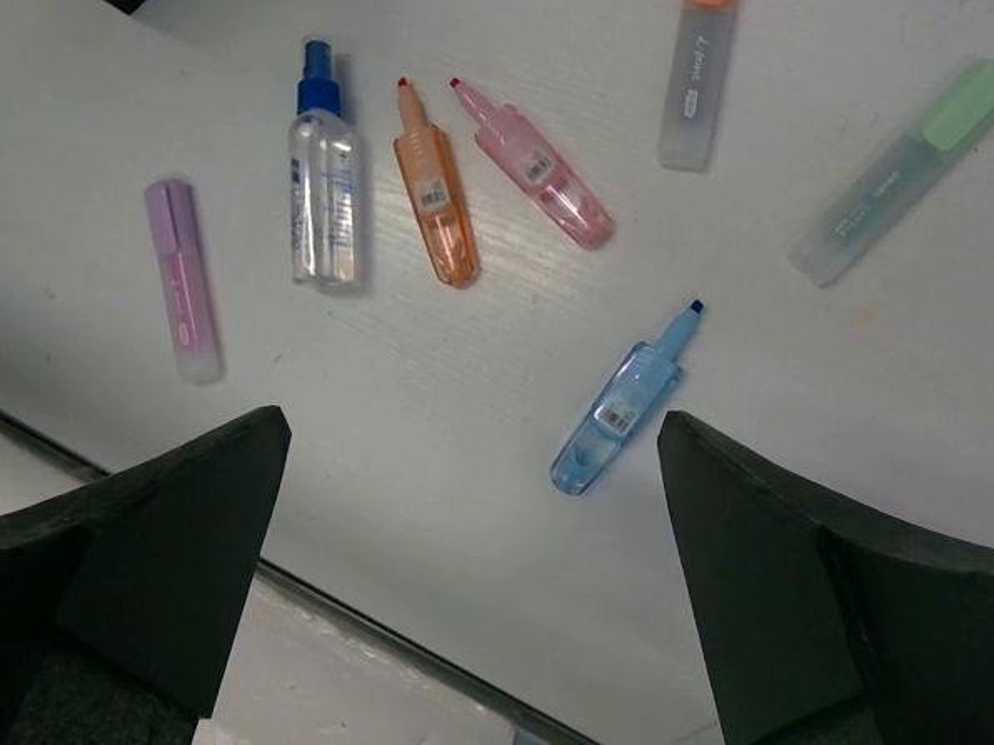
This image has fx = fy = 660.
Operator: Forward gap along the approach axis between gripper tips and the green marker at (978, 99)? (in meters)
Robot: about 0.178m
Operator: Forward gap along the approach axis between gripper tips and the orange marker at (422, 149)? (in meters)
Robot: about 0.211m
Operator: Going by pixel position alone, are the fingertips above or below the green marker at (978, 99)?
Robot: below
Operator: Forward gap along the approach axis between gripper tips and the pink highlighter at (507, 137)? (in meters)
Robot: about 0.207m
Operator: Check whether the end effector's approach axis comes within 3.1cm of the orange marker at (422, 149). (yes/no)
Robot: no
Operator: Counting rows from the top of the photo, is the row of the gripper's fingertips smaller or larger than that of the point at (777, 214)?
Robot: larger
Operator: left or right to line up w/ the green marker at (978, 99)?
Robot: right
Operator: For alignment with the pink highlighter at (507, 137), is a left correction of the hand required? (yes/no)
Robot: no
